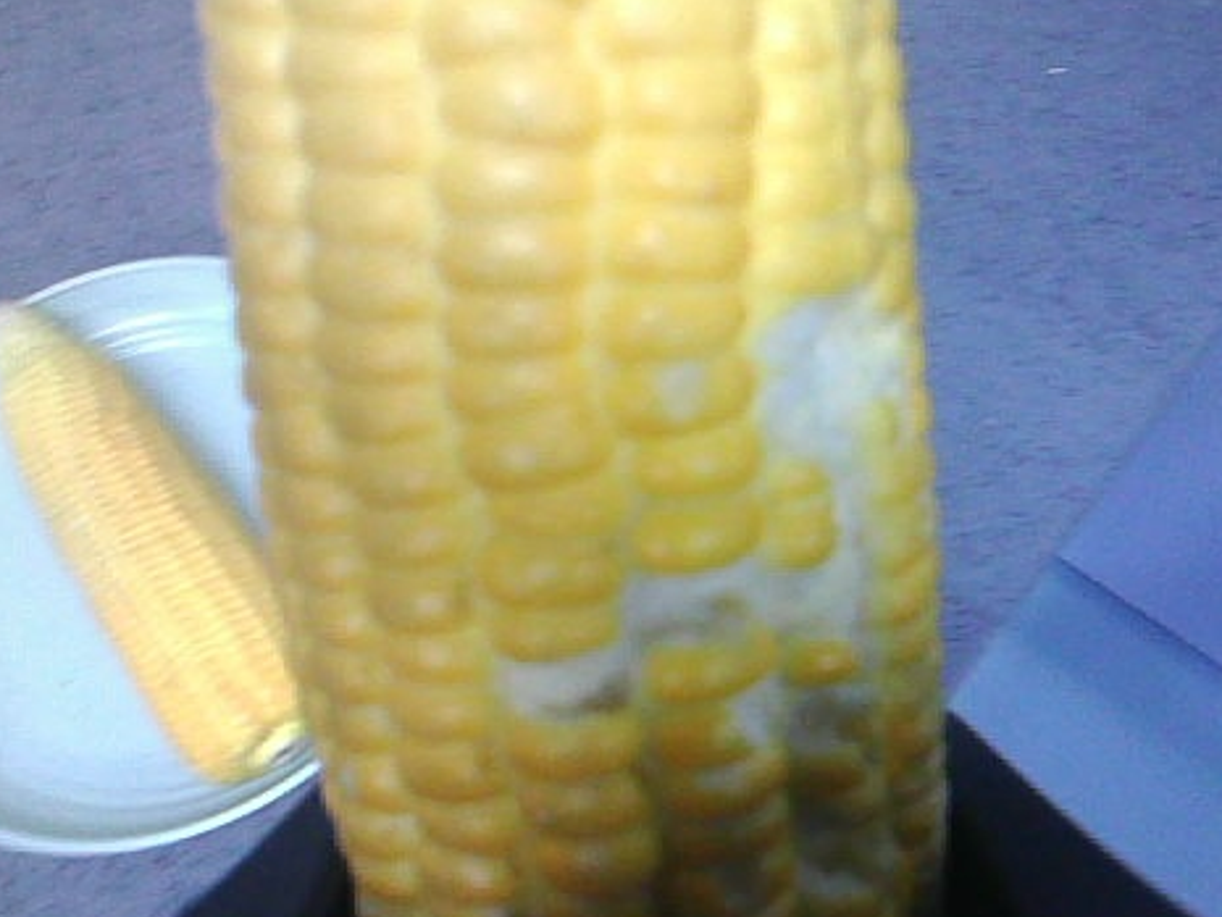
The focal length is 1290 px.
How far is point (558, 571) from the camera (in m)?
0.081
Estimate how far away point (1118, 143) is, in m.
0.502
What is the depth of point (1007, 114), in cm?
50.6
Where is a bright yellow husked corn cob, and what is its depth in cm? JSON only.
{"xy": [568, 195], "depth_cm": 7.5}
